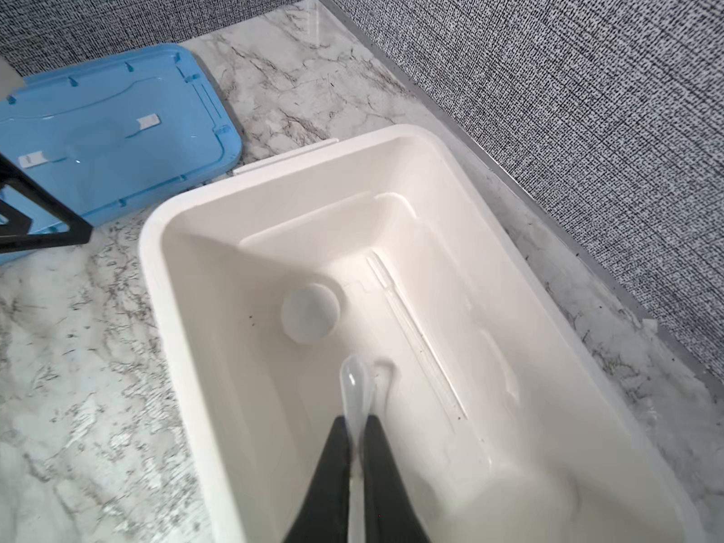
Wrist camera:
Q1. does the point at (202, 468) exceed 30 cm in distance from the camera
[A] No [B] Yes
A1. [A] No

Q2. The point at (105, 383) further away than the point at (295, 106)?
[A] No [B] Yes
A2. [A] No

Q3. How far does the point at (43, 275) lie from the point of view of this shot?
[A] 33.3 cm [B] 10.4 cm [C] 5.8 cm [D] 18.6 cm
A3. [A] 33.3 cm

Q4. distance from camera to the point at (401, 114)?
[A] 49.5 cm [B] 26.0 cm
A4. [A] 49.5 cm

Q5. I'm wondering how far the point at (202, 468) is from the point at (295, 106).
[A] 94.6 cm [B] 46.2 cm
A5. [B] 46.2 cm

